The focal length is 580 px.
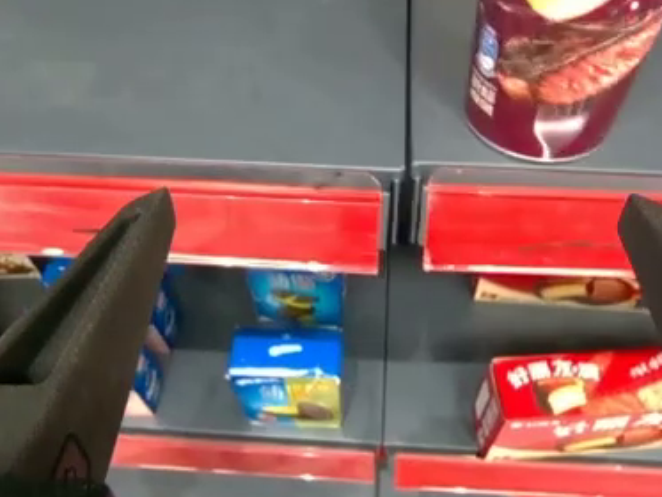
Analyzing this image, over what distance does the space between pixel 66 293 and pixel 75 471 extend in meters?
0.03

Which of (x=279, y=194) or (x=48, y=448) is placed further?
(x=279, y=194)

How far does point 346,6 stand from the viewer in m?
0.30

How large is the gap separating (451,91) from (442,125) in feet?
0.07

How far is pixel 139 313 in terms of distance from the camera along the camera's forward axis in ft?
0.35

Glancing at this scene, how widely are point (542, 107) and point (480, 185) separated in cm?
4.0

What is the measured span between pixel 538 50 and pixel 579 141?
0.157 feet

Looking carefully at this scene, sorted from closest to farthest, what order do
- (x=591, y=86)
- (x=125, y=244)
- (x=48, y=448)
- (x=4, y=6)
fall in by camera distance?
1. (x=48, y=448)
2. (x=125, y=244)
3. (x=591, y=86)
4. (x=4, y=6)

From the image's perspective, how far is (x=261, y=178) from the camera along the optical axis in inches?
9.61

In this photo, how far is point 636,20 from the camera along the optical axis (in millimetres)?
183

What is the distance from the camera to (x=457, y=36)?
0.28 metres

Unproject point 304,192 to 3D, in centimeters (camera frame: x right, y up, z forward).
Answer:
(-1.1, 2.4, 24.6)

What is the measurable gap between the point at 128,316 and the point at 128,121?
0.18 m

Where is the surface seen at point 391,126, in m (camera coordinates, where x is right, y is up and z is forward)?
(0.026, 0.053, 0.251)

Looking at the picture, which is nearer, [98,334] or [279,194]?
[98,334]

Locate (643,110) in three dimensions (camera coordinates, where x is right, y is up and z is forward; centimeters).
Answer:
(13.9, 6.1, 24.9)

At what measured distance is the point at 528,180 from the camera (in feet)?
0.77

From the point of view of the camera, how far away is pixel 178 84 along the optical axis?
0.892ft

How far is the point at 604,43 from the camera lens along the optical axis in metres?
0.19

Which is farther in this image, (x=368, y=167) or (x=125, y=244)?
(x=368, y=167)

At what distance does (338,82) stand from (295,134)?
3.8cm

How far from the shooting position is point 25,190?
0.25 metres

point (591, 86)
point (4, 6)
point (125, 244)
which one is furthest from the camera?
point (4, 6)
